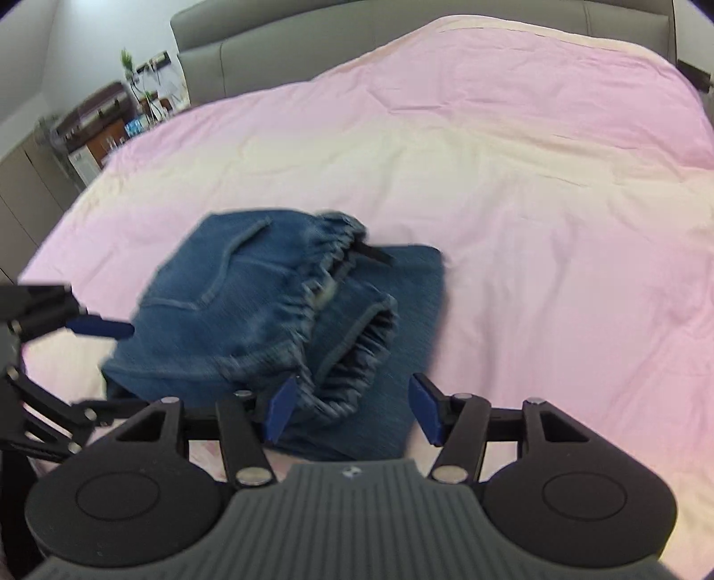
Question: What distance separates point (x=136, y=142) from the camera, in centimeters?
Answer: 79.7 centimeters

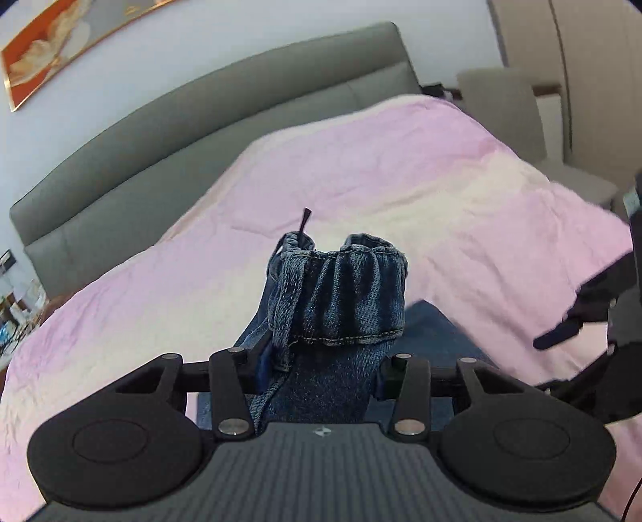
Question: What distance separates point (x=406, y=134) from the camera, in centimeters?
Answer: 68.7 centimeters

